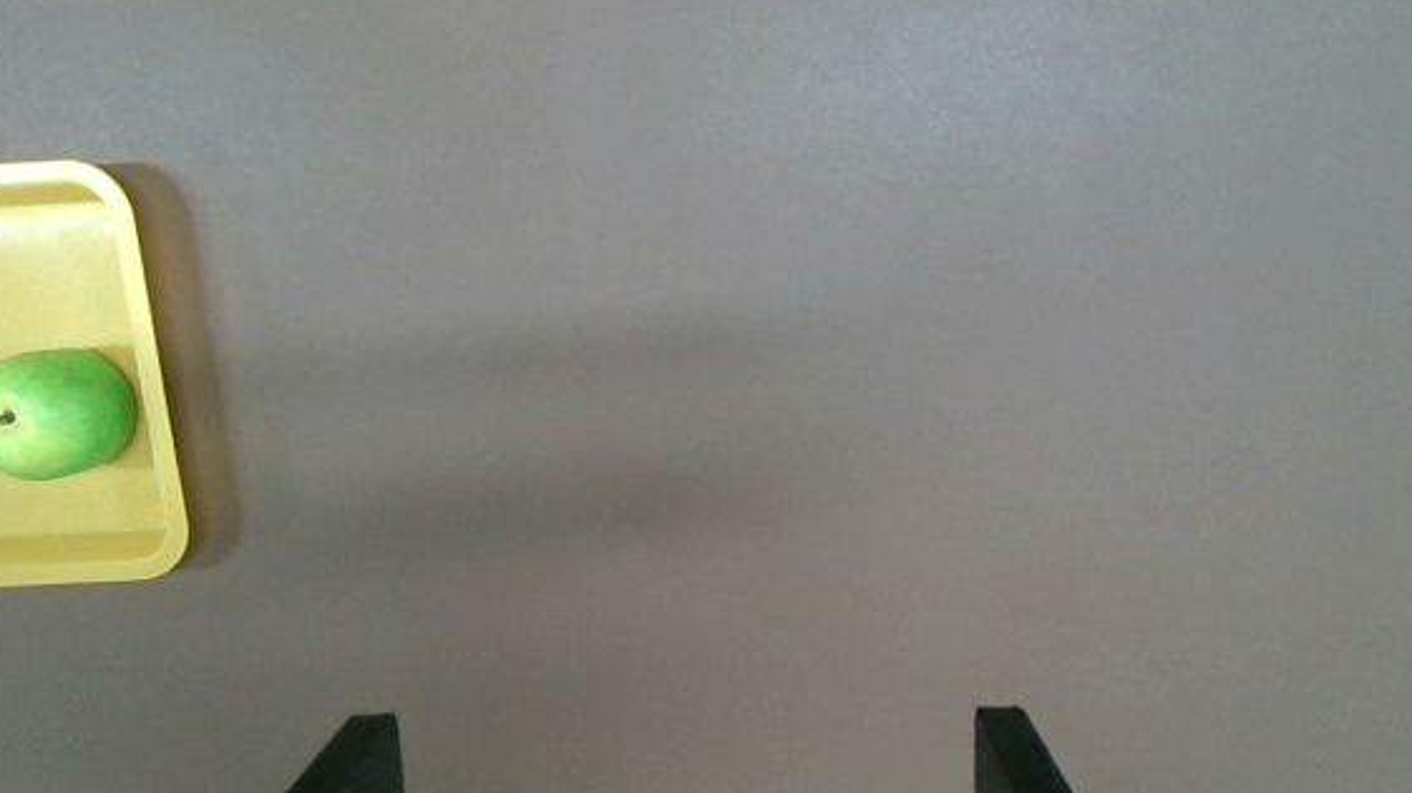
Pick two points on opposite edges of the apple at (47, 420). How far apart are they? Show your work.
True size: about 7.6 cm
Edge pixels: (47, 351), (47, 479)
Size in the image = 479 - 351 = 128 px
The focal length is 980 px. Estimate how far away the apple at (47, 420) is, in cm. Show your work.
Depth = focal length * true size / size in the image = 980 * 7.6 / 128 = 58.2 cm
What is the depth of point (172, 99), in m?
0.59
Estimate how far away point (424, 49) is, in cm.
57.7
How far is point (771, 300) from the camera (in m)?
0.60
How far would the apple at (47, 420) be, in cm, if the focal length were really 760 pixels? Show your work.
Depth = focal length * true size / size in the image = 760 * 7.6 / 128 = 45.1 cm
